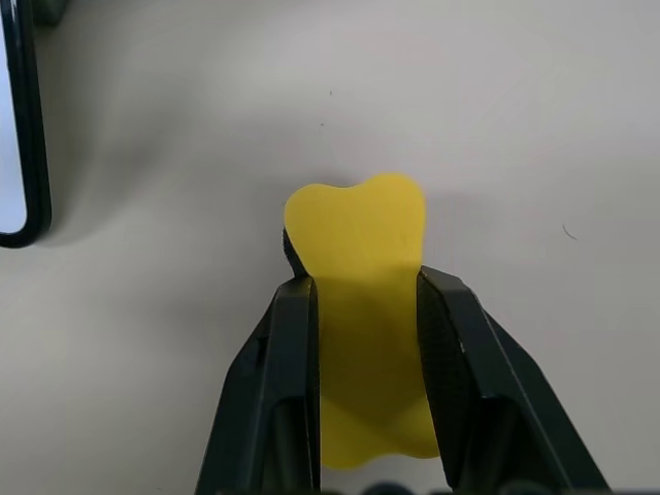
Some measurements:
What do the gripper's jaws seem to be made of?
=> Dark, hard plastic
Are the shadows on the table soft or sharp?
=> Soft
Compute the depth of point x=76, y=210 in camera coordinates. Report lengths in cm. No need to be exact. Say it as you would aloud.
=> Eleven centimetres
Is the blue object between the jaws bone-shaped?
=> Yes, but it's yellow, not blue.
